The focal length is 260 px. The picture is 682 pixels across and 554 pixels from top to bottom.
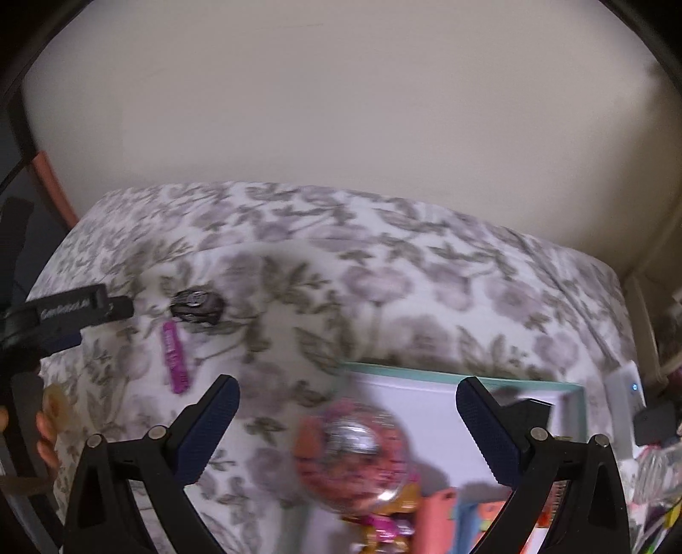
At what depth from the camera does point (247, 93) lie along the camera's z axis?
280 millimetres

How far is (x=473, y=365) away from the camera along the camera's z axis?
0.21m

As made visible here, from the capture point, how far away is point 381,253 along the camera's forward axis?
0.29 m

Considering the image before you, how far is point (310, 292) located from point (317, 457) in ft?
0.55

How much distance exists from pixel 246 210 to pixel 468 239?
1.008 ft

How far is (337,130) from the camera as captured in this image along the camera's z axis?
0.30 meters

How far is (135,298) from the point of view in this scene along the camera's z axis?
0.27 m

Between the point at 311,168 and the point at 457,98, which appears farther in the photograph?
the point at 311,168

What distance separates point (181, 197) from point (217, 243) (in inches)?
7.89

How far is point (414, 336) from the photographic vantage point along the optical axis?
23.2 centimetres

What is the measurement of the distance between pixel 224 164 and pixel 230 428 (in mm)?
426

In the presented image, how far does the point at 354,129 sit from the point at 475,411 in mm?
348

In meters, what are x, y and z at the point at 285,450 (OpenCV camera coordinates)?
(-0.047, 0.119, 0.181)

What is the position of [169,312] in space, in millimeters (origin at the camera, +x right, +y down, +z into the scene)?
(-205, 14, 257)

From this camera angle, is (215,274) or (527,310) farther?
(215,274)

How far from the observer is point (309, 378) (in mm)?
214

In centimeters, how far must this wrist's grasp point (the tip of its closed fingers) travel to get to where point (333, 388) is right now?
8.8

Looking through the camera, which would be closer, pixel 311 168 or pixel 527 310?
pixel 527 310

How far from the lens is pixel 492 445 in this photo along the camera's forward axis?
0.231 feet

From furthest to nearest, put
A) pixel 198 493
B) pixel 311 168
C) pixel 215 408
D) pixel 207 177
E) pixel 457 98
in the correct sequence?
pixel 207 177, pixel 311 168, pixel 457 98, pixel 198 493, pixel 215 408

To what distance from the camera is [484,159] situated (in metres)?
0.27

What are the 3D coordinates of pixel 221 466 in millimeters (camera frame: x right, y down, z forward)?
(-104, 139, 170)

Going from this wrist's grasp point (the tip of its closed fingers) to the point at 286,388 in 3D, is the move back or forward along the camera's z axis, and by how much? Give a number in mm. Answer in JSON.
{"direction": "forward", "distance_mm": 81}

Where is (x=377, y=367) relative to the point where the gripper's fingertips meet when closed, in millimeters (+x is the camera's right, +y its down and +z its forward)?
(22, 13, 58)

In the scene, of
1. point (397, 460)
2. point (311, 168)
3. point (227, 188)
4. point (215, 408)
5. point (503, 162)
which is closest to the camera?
point (215, 408)

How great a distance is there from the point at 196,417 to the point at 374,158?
35.7cm

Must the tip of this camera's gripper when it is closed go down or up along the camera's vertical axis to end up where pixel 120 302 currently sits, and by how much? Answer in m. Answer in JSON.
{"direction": "up", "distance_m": 0.035}
